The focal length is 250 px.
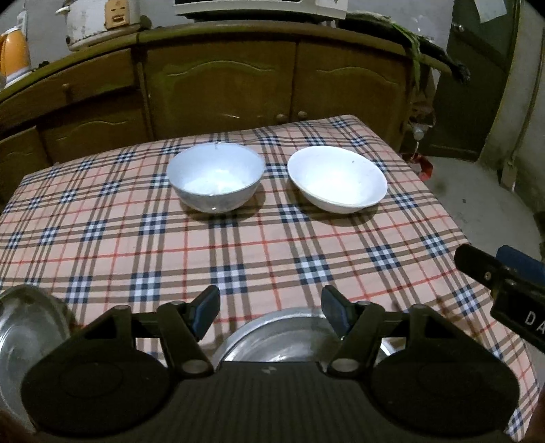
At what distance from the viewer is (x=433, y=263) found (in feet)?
1.016

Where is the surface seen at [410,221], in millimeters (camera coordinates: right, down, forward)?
(223, -18, 364)

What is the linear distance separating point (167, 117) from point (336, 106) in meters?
0.465

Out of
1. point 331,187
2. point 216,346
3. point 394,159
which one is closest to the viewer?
point 216,346

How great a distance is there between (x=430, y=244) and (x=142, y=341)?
405 mm

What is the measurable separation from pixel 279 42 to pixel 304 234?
489 mm

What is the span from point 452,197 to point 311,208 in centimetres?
130.8

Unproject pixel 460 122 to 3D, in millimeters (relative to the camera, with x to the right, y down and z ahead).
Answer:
(1349, -784, 1308)

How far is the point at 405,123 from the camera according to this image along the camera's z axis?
0.714 metres

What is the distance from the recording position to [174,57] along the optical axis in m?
0.474

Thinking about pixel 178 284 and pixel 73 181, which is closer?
pixel 178 284

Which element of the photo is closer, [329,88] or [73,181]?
[73,181]

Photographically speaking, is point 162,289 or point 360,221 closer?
point 162,289

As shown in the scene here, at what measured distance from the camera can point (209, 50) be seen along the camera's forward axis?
48.1 centimetres

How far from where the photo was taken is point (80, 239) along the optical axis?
0.303 metres

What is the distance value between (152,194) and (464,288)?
49.9 centimetres

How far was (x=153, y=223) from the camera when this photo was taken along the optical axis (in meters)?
0.334

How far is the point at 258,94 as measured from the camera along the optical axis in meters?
0.588

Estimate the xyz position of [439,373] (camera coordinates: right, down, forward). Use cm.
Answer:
(4.5, 3.7, 4.8)

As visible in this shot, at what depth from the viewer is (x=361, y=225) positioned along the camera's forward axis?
0.358m

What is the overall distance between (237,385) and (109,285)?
0.938 feet

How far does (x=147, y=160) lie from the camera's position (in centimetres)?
43.7

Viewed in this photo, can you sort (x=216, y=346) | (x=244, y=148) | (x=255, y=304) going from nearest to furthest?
(x=216, y=346) → (x=255, y=304) → (x=244, y=148)
